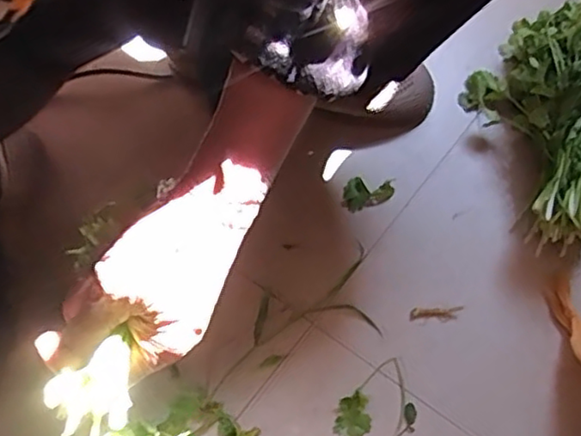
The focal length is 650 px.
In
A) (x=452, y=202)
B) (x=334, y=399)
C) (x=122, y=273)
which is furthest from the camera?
(x=452, y=202)

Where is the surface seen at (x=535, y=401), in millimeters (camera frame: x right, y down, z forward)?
(180, 134, 448)

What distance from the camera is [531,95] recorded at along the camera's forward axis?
0.533m

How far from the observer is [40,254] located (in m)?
0.486

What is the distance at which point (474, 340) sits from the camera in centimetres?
47.2

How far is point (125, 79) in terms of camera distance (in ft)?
1.894

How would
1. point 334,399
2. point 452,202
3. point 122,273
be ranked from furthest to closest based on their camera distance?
point 452,202
point 334,399
point 122,273

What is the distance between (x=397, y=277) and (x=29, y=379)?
0.902 feet

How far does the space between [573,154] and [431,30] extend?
0.141 meters

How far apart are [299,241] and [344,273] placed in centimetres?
4.6

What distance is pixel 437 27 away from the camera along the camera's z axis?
1.523ft

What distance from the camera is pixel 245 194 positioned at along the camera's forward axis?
303 mm

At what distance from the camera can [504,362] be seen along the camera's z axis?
464mm

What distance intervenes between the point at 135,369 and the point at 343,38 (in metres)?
0.179

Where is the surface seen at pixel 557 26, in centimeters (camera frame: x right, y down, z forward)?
(22.8, -16.3, 54.0)

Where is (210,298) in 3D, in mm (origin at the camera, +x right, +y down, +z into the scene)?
(-37, 40, 316)

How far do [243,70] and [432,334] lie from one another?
279 mm

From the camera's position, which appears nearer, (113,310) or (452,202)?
(113,310)

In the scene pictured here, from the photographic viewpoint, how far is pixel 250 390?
465 millimetres

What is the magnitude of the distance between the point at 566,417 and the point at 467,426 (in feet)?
0.241

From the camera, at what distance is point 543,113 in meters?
0.506

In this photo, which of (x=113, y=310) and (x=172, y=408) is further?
(x=172, y=408)
